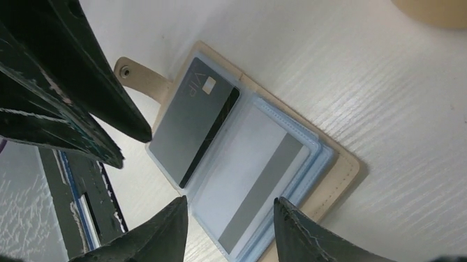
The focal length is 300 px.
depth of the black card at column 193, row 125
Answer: 0.223m
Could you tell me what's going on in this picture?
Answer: A gripper with dark fingers is held over a pale table, where a few flat, card-like items in dark grey, light grey and blue lie on a small wooden board.
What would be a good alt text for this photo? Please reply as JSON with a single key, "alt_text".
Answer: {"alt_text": "View from a gripper of flat grey and blue card-like items on a wooden board on a pale table"}
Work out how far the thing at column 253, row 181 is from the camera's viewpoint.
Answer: 0.186m
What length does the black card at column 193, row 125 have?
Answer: 0.085m
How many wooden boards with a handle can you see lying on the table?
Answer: There is one wooden board with a handle.
